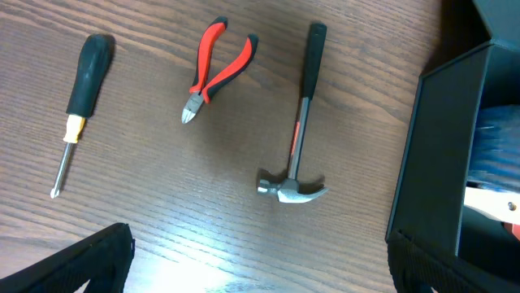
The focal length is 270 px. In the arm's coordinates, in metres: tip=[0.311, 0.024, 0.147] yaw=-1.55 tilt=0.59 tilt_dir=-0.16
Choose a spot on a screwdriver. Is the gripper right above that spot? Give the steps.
Screwdriver: pixel (96, 53)
Spot straight below the gripper: (240, 202)
Error right in the picture ≈ -0.132 m
Error up in the picture ≈ 0.132 m
Picture right, in the arm's axes = (cos(yaw), sin(yaw)) = (cos(-1.55), sin(-1.55)) = (0.021, -1.000)
Picture up, in the arm's axes = (-sin(yaw), cos(yaw)) = (1.000, 0.021)
Move = error right · picture right + error up · picture up = -0.132 · (0.021, -1.000) + 0.132 · (1.000, 0.021) = (0.129, 0.135) m
Target = tip + move = (0.311, 0.024) + (0.129, 0.135) = (0.440, 0.159) m
Length of the move = √(0.129² + 0.135²) = 0.187 m
Lined up (within 0.02 m)? 0.187 ≥ 0.02, so no
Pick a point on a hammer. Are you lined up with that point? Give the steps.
Hammer: pixel (286, 190)
Spot straight below the gripper: (240, 202)
Error right in the picture ≈ 0.042 m
Error up in the picture ≈ 0.012 m
Picture right, in the arm's axes = (cos(yaw), sin(yaw)) = (cos(-1.55), sin(-1.55)) = (0.021, -1.000)
Picture up, in the arm's axes = (-sin(yaw), cos(yaw)) = (1.000, 0.021)
Move = error right · picture right + error up · picture up = 0.042 · (0.021, -1.000) + 0.012 · (1.000, 0.021) = (0.013, -0.042) m
Target = tip + move = (0.311, 0.024) + (0.013, -0.042) = (0.324, -0.018) m
Length of the move = √(0.013² + (-0.042)²) = 0.044 m
Lined up (within 0.02 m)? 0.044 ≥ 0.02, so no
